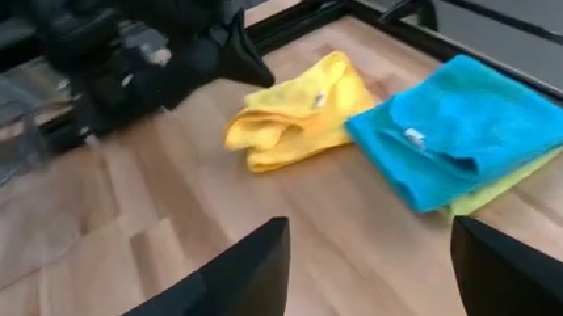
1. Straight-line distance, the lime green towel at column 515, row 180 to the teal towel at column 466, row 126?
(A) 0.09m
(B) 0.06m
(B)
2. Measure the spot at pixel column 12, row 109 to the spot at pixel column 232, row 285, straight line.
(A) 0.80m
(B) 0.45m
(A)
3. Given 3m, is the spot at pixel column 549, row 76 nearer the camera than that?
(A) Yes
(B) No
(A)
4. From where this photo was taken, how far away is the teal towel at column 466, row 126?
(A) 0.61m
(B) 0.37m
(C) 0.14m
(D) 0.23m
(B)
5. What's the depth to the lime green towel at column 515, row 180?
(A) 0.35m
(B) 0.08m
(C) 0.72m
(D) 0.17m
(A)
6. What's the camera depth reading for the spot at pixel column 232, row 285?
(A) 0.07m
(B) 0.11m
(A)
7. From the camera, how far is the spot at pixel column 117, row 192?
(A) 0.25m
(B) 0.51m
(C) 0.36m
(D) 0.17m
(B)
